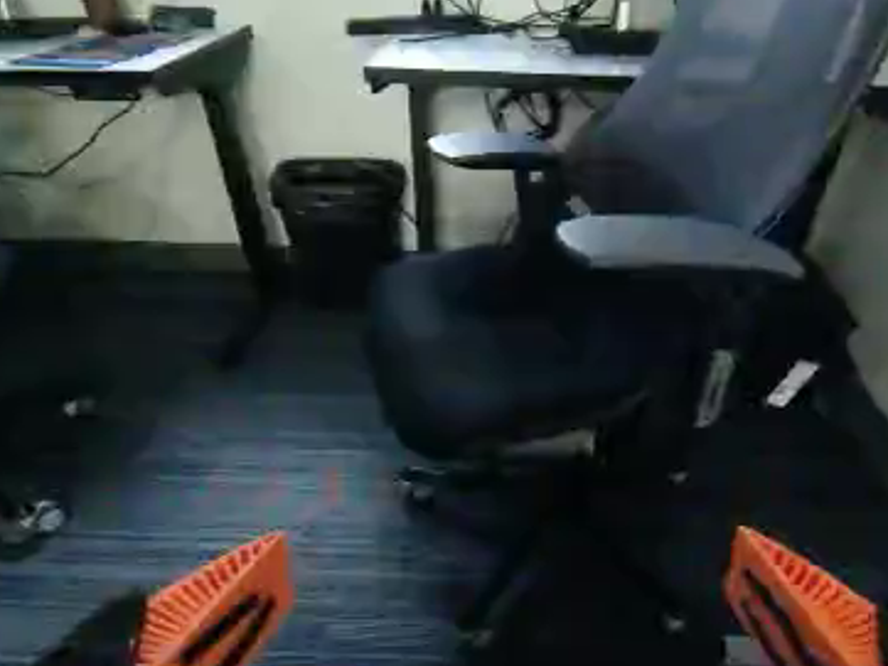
Measure the width of the black bin seen at (340,205) from the image. In feet, please. No need to be exact. 1 foot
